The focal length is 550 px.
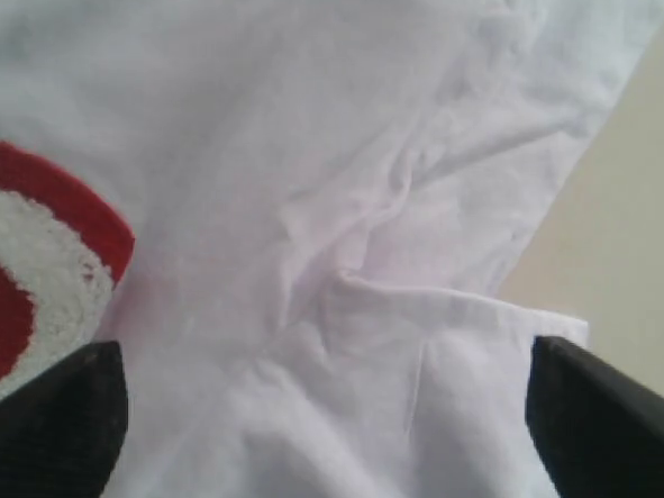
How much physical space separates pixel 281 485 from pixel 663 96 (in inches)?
7.57

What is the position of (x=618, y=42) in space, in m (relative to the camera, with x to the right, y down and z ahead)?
(0.103, -0.074, 0.200)

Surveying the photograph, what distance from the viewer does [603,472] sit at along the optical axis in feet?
0.310

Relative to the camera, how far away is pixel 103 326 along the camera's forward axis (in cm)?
18.1

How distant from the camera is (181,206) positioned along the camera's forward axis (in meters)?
0.182

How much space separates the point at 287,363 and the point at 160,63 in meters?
0.108

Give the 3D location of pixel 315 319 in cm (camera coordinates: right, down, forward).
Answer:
(-0.6, 2.5, 19.3)

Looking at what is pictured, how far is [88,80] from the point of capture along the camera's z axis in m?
0.176

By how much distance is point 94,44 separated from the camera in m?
0.176

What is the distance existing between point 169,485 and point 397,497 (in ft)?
0.253

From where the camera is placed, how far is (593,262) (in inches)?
8.00

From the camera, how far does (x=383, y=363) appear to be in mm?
195

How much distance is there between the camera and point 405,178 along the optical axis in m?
0.191

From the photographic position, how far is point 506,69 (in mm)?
194

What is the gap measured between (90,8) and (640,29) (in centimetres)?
19.0

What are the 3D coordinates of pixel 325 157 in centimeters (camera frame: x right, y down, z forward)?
(-0.2, -3.1, 18.7)

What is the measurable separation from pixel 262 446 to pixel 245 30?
0.138 metres

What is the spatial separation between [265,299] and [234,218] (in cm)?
2.9
